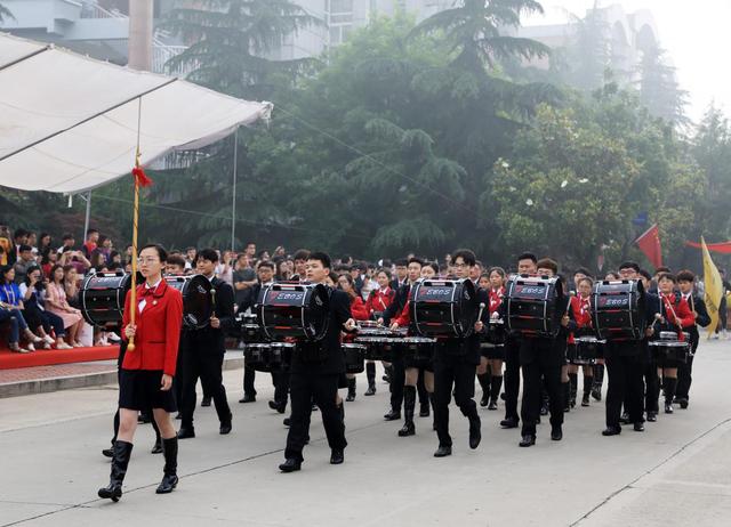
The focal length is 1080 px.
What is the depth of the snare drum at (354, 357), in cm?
1117.2
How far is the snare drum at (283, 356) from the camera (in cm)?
1160.9
